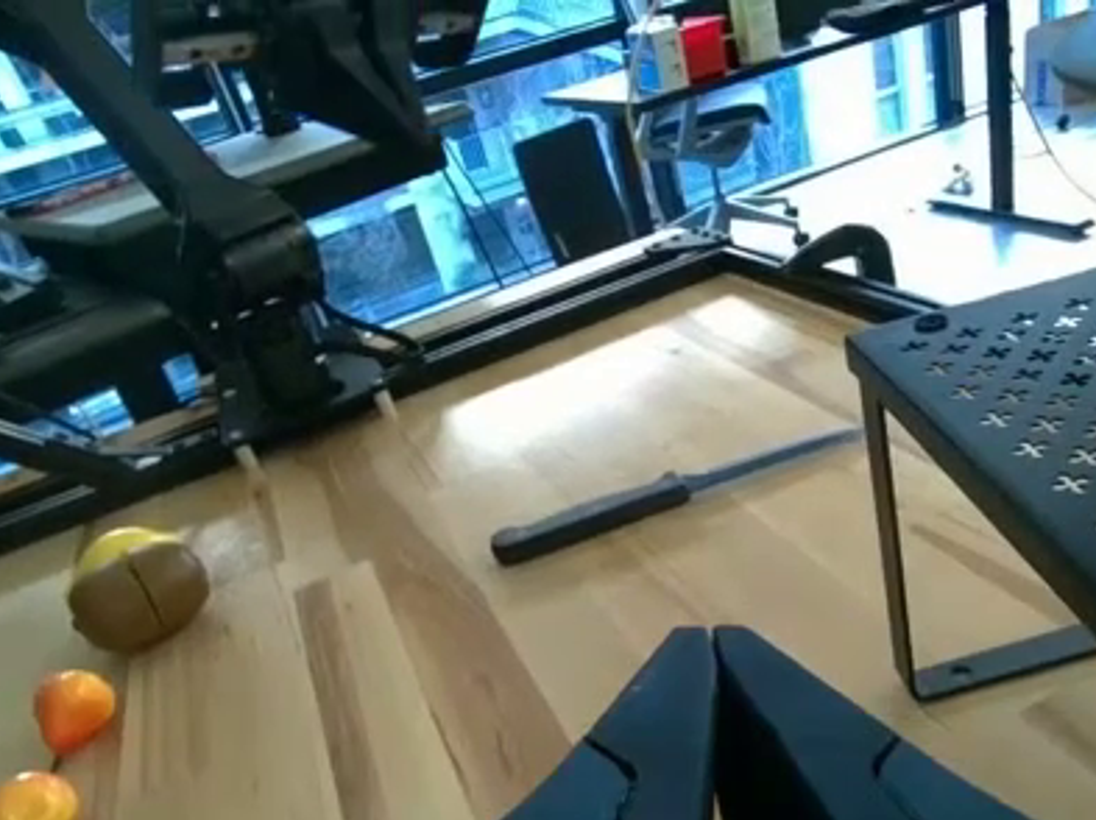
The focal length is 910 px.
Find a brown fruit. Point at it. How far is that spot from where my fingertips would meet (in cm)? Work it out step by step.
Where the fingertips would meet: pixel (724, 656), depth ~ 10.9 cm
Brown fruit: pixel (138, 598), depth ~ 46.1 cm
Ahead = object depth - fingertip depth = 46.1 - 10.9 = 35.2 cm
Right of the fingertips ~ -26.7 cm
Down from the fingertips ~ 3.1 cm
Straight-line distance = sqrt(ahead**2 + right**2 + down**2) = sqrt(35.2**2 + (-26.7)**2 + 3.1**2) = 44.3 cm
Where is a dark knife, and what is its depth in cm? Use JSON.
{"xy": [614, 511], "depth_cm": 47.0}
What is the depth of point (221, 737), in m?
0.398
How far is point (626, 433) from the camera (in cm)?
56.5
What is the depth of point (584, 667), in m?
0.383
